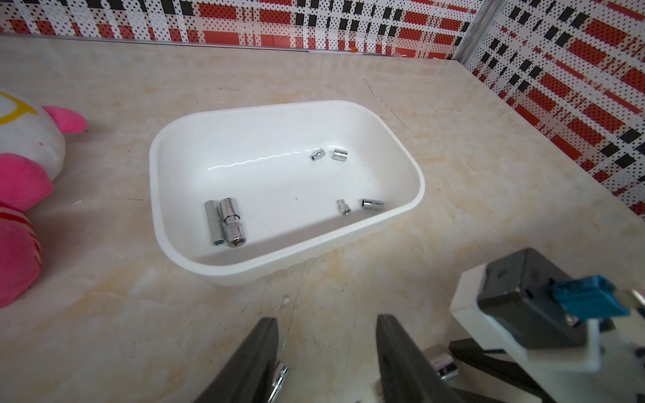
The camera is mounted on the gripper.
how much left or right till im lined up with the chrome socket at (339,155)
(in cm)
right: 1.9

How far to the left or right of where the gripper is pointing is the small socket at (346,210)? (in cm)
right: 2.5

How far from the camera would you say the small socket at (346,210) is? (in cm)
27.3

How far does the hand need to go straight ahead to be even with the chrome socket at (339,155)? (in cm)
24.6

